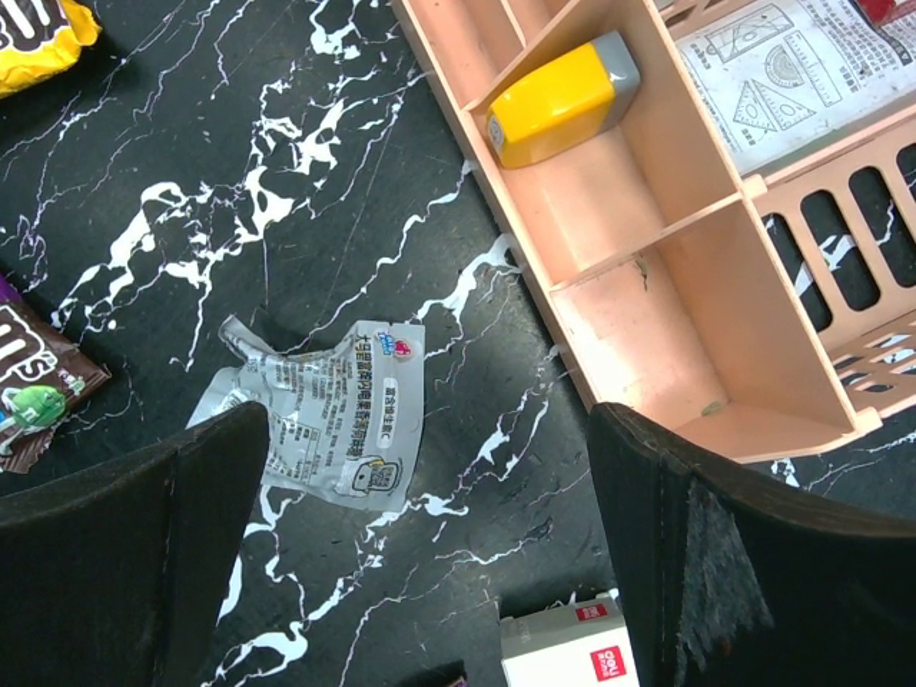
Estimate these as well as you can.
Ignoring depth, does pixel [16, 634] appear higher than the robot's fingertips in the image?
no
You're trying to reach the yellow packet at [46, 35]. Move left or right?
left
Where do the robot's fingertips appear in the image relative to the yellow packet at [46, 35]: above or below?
below
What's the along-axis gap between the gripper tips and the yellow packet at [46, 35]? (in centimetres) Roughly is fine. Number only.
19
